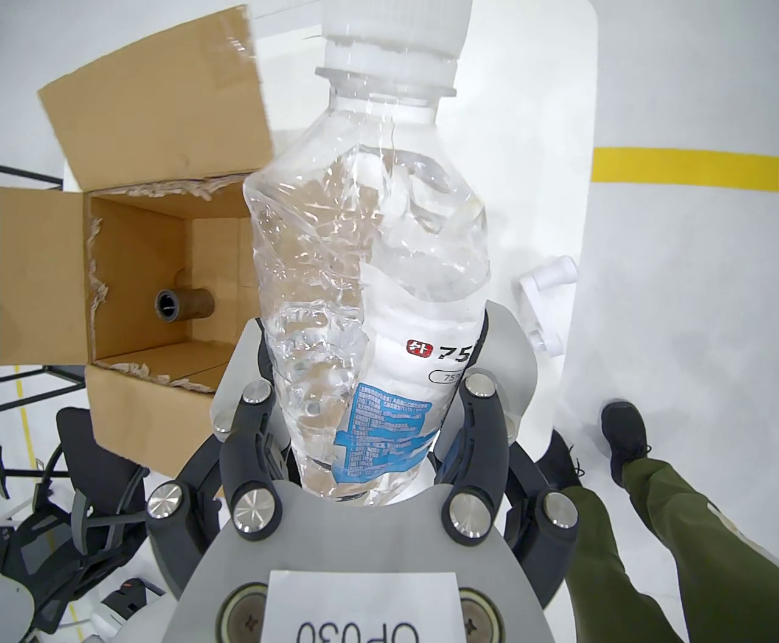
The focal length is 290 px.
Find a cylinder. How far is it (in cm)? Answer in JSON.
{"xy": [184, 302], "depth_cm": 43.3}
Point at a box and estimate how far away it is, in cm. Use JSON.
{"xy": [140, 115], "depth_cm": 26.6}
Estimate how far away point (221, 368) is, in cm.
39.2
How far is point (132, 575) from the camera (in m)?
1.666
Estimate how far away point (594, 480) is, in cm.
88.5
